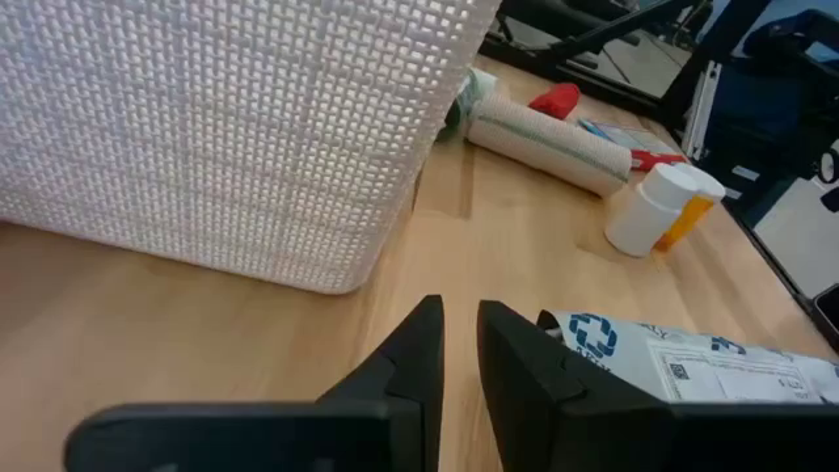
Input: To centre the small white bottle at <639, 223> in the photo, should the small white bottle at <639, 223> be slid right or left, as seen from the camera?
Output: left
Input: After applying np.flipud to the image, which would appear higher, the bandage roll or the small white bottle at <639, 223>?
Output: the small white bottle
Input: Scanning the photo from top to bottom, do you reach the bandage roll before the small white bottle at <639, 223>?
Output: yes
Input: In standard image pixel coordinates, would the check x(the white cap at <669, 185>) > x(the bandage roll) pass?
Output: yes
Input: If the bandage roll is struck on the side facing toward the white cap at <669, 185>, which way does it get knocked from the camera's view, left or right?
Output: left
